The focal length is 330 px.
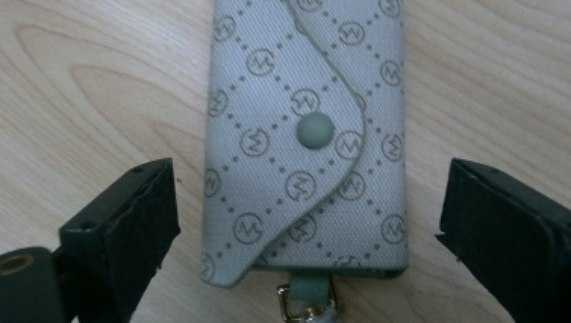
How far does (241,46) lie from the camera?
0.10 meters

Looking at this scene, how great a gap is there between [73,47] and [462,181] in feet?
0.46

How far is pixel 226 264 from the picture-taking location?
9.2 cm

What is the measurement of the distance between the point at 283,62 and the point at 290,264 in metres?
0.06

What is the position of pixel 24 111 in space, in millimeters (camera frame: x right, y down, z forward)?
(-97, -19, 120)

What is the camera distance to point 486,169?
0.08 metres

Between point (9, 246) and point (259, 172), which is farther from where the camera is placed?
point (9, 246)

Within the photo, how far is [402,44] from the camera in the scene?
11.0 cm

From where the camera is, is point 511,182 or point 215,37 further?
point 215,37

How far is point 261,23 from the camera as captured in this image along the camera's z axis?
0.10 metres

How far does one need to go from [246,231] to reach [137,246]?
31 millimetres

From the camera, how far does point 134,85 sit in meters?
0.12

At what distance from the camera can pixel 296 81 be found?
0.10 meters

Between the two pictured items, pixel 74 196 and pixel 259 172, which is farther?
pixel 74 196

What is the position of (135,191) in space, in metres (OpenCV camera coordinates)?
(-0.033, 0.007, 0.072)

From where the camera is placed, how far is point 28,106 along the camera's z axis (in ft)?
0.40
